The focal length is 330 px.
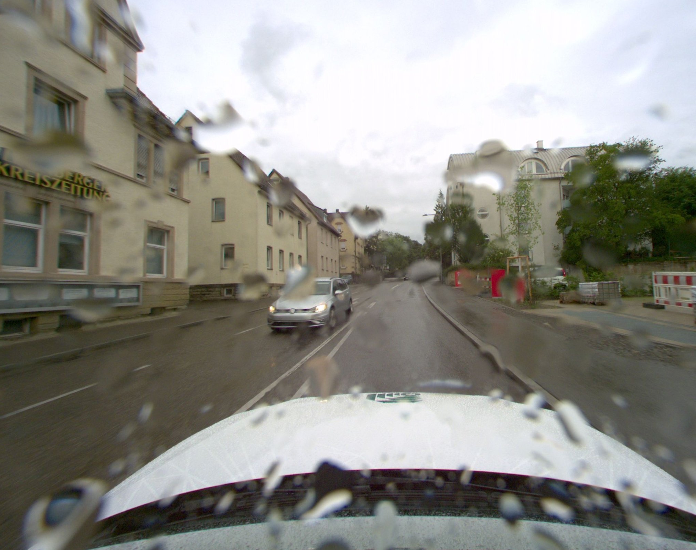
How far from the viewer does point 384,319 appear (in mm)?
10933

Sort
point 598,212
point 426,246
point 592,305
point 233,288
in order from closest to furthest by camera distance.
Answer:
point 592,305
point 233,288
point 598,212
point 426,246

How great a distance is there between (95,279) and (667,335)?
15.0 m

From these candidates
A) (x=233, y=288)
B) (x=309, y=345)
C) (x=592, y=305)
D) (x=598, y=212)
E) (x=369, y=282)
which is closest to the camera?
(x=309, y=345)

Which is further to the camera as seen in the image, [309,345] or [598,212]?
[598,212]

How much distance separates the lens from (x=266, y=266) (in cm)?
2351

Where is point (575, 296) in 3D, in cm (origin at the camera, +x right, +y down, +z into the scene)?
(885, 86, 1196)

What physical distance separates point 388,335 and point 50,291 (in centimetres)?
932

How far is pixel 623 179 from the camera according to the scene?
2522 cm

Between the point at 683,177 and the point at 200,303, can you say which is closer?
the point at 200,303

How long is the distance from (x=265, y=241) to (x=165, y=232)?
8.83 meters

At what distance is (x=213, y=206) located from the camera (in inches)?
911

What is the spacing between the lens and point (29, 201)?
1004 cm

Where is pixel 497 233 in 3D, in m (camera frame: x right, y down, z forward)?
(15.85, -4.34, 33.16)

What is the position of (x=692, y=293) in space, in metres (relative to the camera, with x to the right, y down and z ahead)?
(7.70, 0.42, 6.54)

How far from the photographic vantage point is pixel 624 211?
79.4 feet

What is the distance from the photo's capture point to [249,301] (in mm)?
20946

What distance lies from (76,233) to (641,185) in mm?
36955

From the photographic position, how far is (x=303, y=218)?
30.8 m

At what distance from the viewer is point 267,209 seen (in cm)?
2458

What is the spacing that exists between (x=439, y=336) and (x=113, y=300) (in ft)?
35.1

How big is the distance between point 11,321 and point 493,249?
33.7 metres
